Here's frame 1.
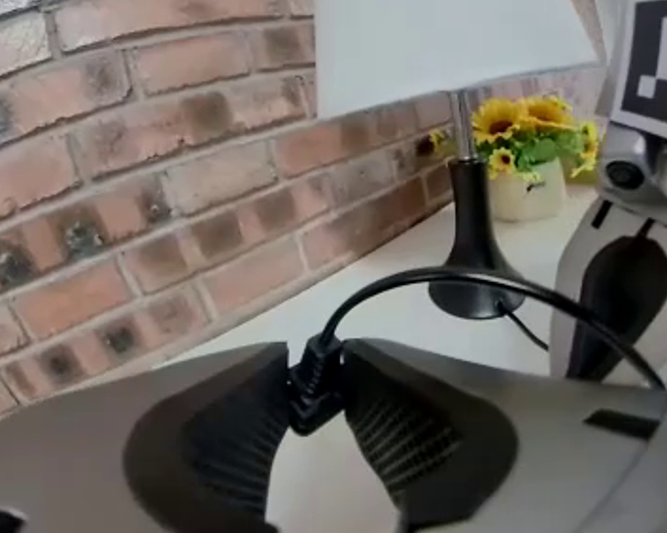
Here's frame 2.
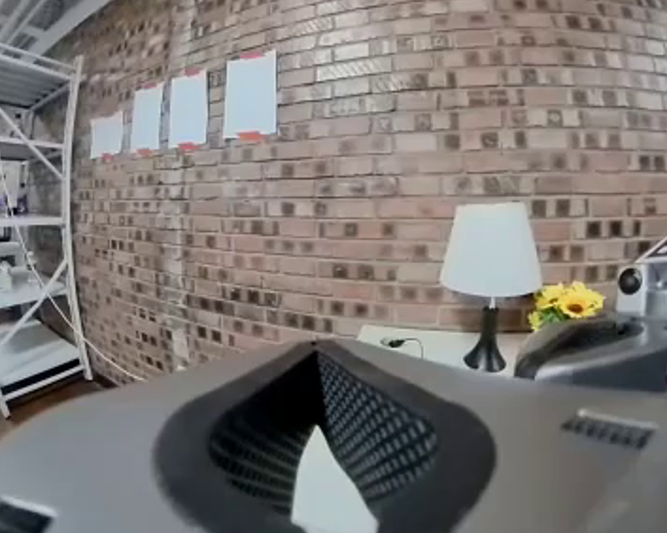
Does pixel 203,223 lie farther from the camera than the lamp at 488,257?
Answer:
yes
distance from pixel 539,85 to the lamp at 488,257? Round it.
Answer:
0.54 metres
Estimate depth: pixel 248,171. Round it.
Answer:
0.87 metres
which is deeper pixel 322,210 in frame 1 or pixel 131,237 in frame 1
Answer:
pixel 322,210 in frame 1
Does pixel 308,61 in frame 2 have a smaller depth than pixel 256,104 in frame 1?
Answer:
no
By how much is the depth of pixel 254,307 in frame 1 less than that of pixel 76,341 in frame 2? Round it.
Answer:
1.03 metres
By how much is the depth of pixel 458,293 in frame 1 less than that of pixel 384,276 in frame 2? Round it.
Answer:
0.56 metres
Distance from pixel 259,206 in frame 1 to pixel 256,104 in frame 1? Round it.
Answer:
0.11 metres
